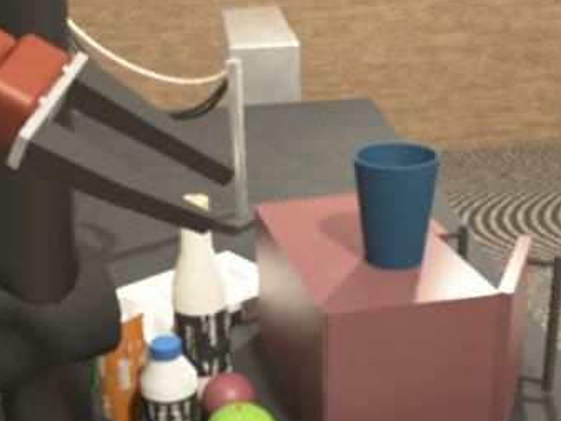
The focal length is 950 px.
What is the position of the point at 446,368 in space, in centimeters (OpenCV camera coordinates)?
(15.7, 15.0, 90.7)

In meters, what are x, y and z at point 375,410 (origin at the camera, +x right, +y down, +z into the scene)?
(0.090, 0.190, 0.905)

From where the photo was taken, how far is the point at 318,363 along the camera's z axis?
2.933 ft

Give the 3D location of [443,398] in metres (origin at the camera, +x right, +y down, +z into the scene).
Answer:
(0.156, 0.180, 0.919)

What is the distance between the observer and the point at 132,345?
3.123 feet

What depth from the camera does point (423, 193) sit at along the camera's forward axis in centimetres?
91.3

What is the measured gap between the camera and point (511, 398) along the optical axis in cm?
100.0

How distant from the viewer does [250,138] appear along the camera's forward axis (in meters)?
1.97

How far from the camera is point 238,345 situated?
45.40 inches

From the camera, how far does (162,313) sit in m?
1.17

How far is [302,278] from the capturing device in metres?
0.93

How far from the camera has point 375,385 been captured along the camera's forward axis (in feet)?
2.94
